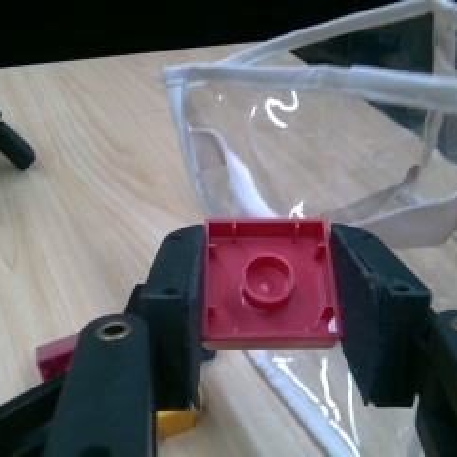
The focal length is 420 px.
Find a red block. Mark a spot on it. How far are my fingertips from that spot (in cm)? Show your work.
Where the fingertips would meet: pixel (266, 252), depth ~ 11.2 cm
Red block: pixel (269, 307), depth ~ 9.2 cm
Forward = object depth - fingertip depth = 9.2 - 11.2 = -2.0 cm
Right of the fingertips ~ -0.1 cm
Down from the fingertips ~ 1.1 cm
Total distance = sqrt(forward**2 + right**2 + down**2) = sqrt((-2.0)**2 + (-0.1)**2 + 1.1**2) = 2.3 cm
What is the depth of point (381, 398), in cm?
7.7
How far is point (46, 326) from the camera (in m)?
0.261
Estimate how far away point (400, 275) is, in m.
0.077
